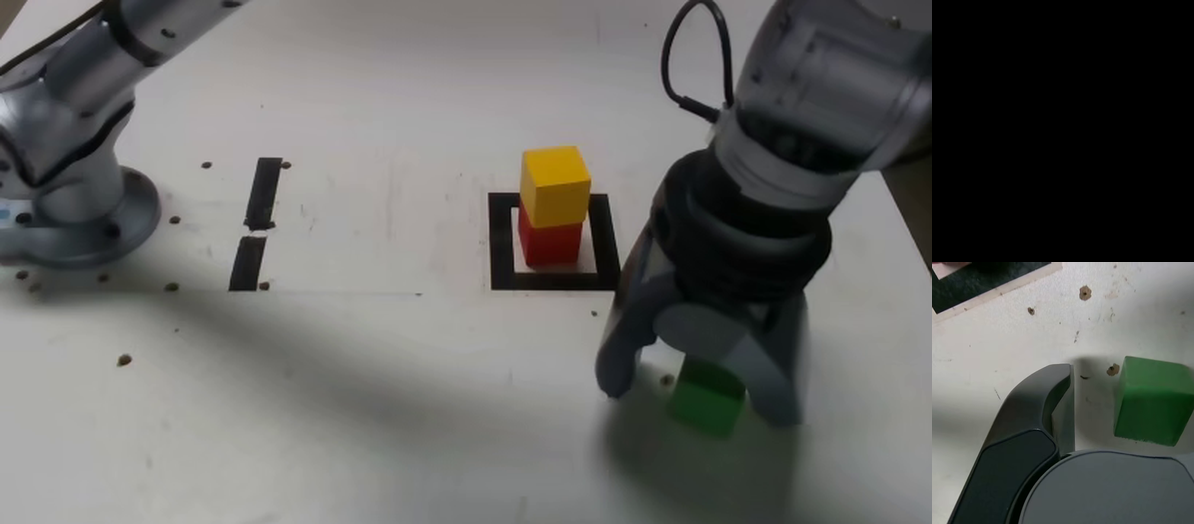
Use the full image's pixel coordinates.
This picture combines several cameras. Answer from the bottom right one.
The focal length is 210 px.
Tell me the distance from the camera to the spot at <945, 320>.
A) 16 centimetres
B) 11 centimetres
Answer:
A) 16 centimetres
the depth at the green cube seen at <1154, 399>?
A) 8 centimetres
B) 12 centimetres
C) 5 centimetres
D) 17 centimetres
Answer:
B) 12 centimetres
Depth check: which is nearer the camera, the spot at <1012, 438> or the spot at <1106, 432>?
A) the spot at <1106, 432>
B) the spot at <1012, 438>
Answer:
B) the spot at <1012, 438>
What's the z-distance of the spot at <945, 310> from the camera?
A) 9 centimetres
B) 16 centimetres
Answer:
B) 16 centimetres
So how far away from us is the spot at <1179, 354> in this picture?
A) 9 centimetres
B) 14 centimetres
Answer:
B) 14 centimetres
